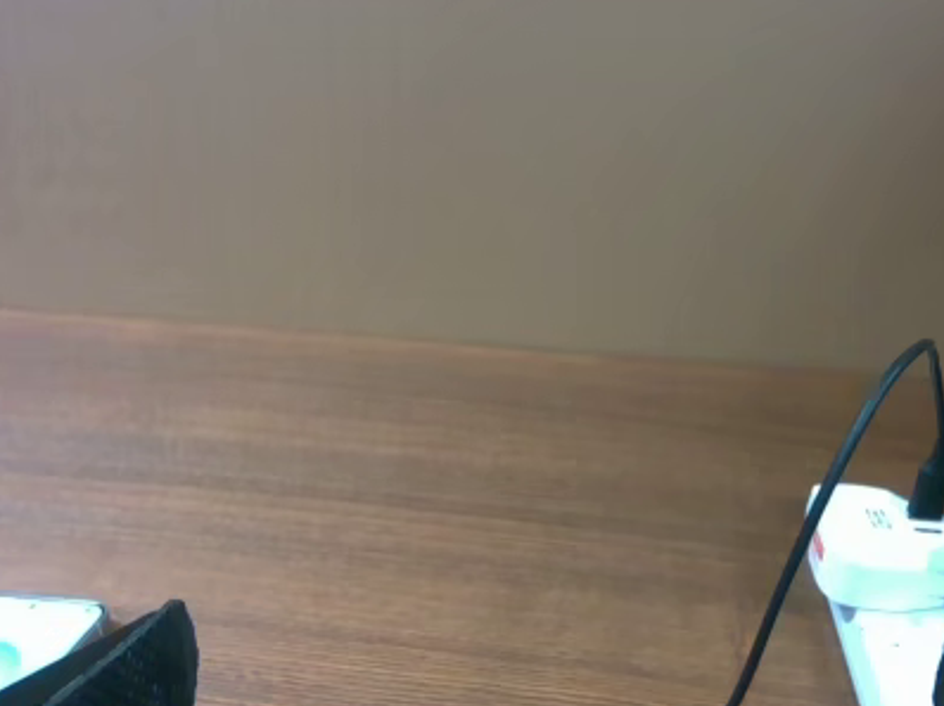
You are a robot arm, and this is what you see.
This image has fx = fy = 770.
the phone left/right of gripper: Left.
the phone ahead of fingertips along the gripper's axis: 17 centimetres.
